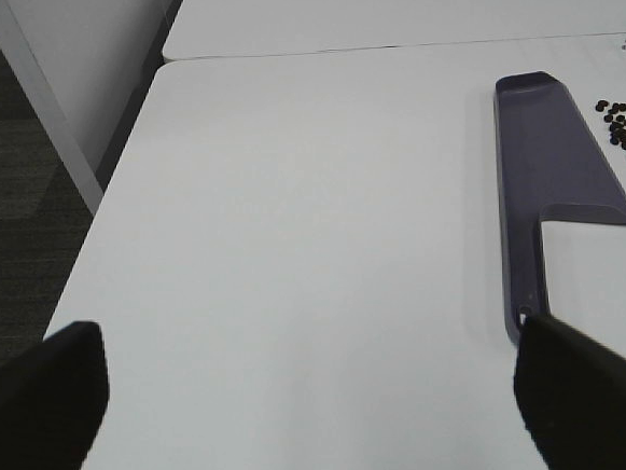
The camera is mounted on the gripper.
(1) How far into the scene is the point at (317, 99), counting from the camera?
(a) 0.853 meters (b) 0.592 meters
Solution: (b)
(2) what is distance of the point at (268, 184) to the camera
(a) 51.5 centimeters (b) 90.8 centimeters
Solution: (a)
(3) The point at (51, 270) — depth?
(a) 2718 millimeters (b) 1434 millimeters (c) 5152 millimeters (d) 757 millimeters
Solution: (b)
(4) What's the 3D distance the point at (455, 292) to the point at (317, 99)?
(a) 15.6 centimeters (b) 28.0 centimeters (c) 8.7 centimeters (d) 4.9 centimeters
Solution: (b)
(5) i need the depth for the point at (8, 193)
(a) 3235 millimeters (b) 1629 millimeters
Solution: (b)
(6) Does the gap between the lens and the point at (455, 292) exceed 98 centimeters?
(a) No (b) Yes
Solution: (a)
